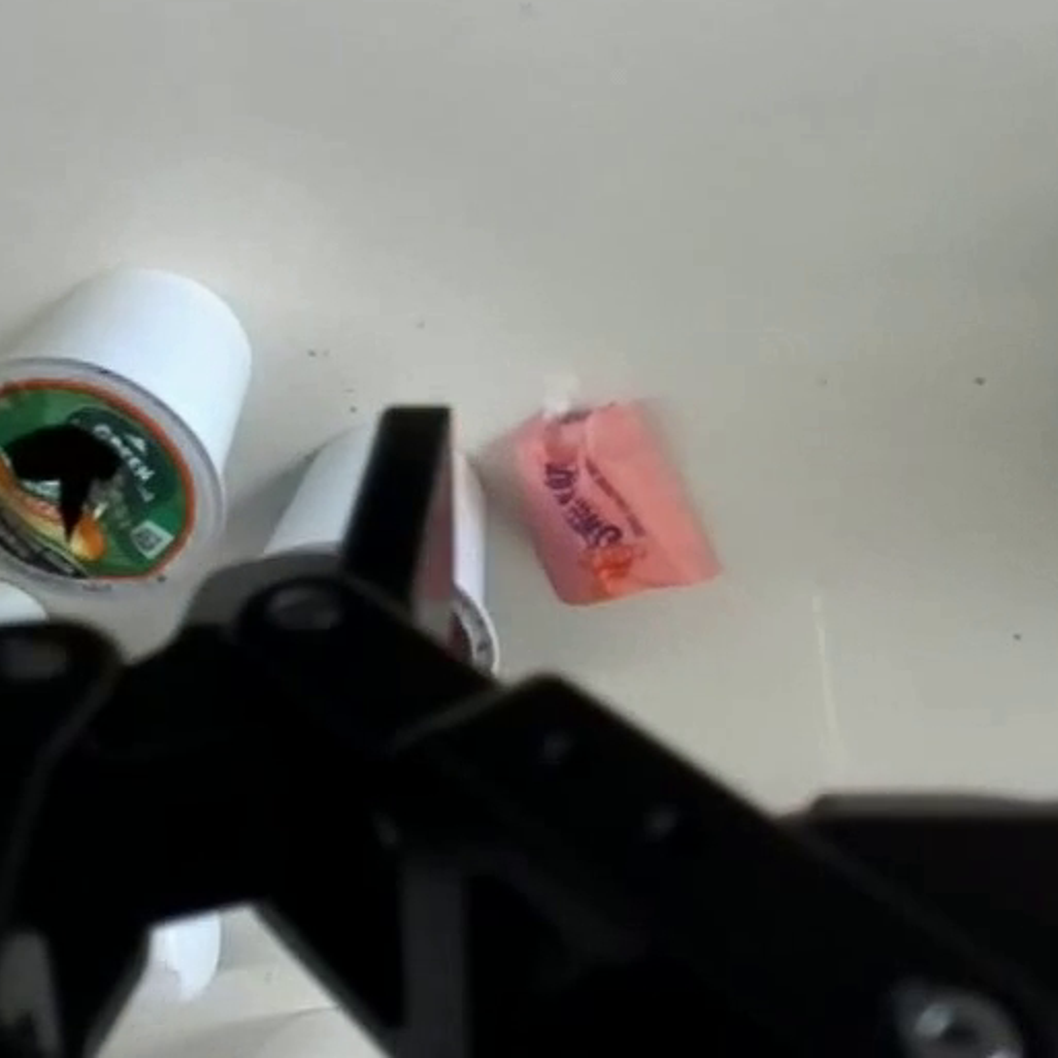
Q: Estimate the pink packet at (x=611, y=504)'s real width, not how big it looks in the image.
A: Looks like 31 mm.
